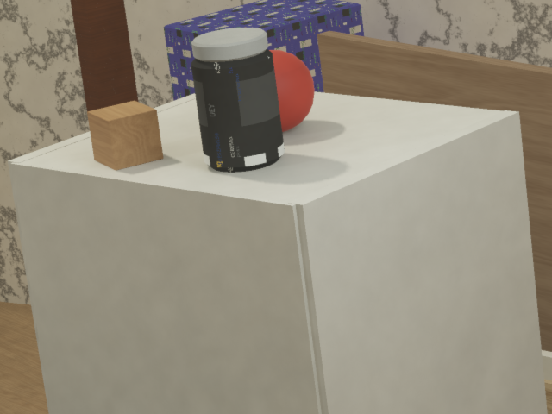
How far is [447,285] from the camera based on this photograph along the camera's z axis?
1.921 metres

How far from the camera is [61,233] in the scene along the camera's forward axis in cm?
199.4

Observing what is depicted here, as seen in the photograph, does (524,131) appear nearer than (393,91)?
Yes

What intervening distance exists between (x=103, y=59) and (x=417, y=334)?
185.2 centimetres

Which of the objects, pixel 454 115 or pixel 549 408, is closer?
pixel 454 115

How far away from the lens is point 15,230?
605.2cm

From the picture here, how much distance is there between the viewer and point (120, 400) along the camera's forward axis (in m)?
2.006

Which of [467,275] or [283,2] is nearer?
[467,275]

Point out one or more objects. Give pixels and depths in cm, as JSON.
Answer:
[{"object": "jar", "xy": [236, 100], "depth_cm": 186.8}]

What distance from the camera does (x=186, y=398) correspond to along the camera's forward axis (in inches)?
76.40

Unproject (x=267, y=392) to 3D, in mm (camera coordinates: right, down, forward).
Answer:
(-7, 156, 1864)

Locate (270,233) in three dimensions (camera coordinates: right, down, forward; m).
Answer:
(-0.005, 0.021, 1.804)

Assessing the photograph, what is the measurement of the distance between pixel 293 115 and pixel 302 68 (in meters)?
0.043

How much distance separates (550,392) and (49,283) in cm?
60.5

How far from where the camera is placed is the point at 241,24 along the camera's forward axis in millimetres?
4799

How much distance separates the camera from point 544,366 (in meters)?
2.353

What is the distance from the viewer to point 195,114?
6.915ft

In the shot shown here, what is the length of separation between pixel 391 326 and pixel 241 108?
224mm
